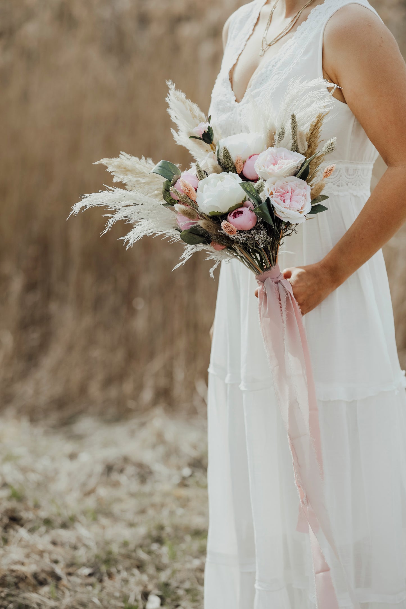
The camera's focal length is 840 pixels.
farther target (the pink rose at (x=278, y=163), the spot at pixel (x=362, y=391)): The spot at pixel (x=362, y=391).
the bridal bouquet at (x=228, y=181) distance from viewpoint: 1.58 metres.
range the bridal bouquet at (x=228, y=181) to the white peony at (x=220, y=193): 0.03 metres.
